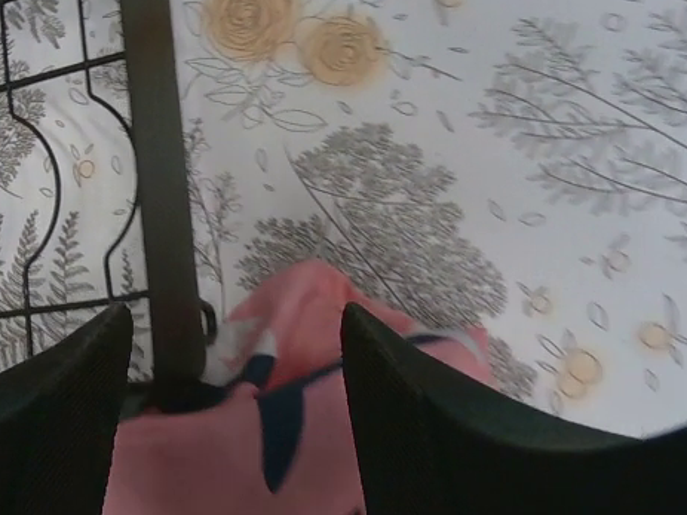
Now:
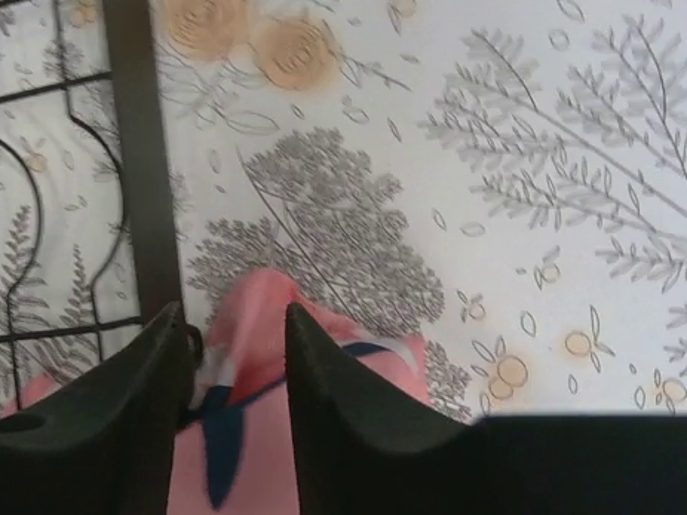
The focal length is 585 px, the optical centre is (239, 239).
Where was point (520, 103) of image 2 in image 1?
[575, 88]
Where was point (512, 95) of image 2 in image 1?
[567, 81]
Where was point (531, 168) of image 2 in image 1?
[591, 153]
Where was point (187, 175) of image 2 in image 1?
[235, 175]
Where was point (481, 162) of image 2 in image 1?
[537, 149]
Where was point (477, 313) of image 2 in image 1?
[541, 306]
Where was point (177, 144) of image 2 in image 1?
[224, 145]
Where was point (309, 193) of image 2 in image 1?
[359, 188]
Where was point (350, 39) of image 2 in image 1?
[397, 33]
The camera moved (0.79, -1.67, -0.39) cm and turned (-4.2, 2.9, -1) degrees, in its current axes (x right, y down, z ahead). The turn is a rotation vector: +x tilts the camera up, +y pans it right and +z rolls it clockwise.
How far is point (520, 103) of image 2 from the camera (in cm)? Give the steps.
Match in image 1: (575, 88)
Lens distortion: small
Corrected for the turn = (575, 88) rotated by (4.2, -2.9, 1) degrees = (546, 52)
Disparity in y = 52 − 103 = -51 px
Pixels from centre = 52 − 239 = -187 px
Depth = (focal length × move down − pixels from centre × move ahead) / disparity = (585 × (-1.67) − (-187) × (-0.39)) / (-51) = (-976.95 − 72.93) / (-51) = -1049.88 / (-51) = 20.6 cm
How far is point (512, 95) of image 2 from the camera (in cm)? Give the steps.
Match in image 1: (567, 81)
Lens distortion: small
Corrected for the turn = (567, 81) rotated by (4.2, -2.9, 1) degrees = (539, 44)
Disparity in y = 44 − 95 = -51 px
Pixels from centre = 44 − 239 = -195 px
Depth = (focal length × move down − pixels from centre × move ahead) / disparity = (585 × (-1.67) − (-195) × (-0.39)) / (-51) = (-976.95 − 76.05) / (-51) = -1053 / (-51) = 20.6 cm
